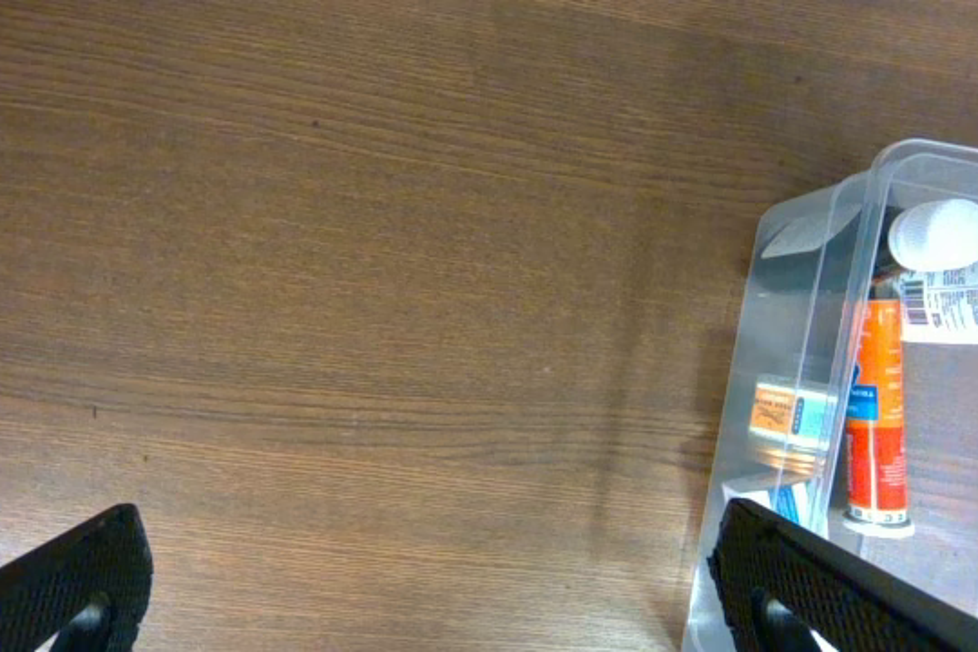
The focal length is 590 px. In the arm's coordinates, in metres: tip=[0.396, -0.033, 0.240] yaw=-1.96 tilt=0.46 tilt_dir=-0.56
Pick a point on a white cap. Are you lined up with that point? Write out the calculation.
White cap: pixel (940, 232)
Spot straight below the gripper: (401, 386)
Error right in the picture ≈ 0.227 m
Error up in the picture ≈ 0.077 m
Picture right, in the arm's axes = (cos(yaw), sin(yaw)) = (cos(-1.96), sin(-1.96)) = (-0.379, -0.925)
Picture up, in the arm's axes = (-sin(yaw), cos(yaw)) = (0.925, -0.379)
Move = error right · picture right + error up · picture up = 0.227 · (-0.379, -0.925) + 0.077 · (0.925, -0.379) = (-0.015, -0.239) m
New position = tip + move = (0.396, -0.033) + (-0.015, -0.239) = (0.381, -0.272) m
Distance to move = √((-0.015)² + (-0.239)²) = 0.239 m
Lined up (within 0.02 m)? 0.239 ≥ 0.02, so no
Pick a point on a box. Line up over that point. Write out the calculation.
Box: pixel (808, 283)
Spot straight below the gripper: (401, 386)
Error right in the picture ≈ 0.206 m
Error up in the picture ≈ 0.059 m
Picture right, in the arm's axes = (cos(yaw), sin(yaw)) = (cos(-1.96), sin(-1.96)) = (-0.379, -0.925)
Picture up, in the arm's axes = (-sin(yaw), cos(yaw)) = (0.925, -0.379)
Move = error right · picture right + error up · picture up = 0.206 · (-0.379, -0.925) + 0.059 · (0.925, -0.379) = (-0.023, -0.213) m
New position = tip + move = (0.396, -0.033) + (-0.023, -0.213) = (0.373, -0.246) m
Distance to move = √((-0.023)² + (-0.213)²) = 0.214 m
Lined up before moving (within 0.02 m)? 0.214 ≥ 0.02, so no
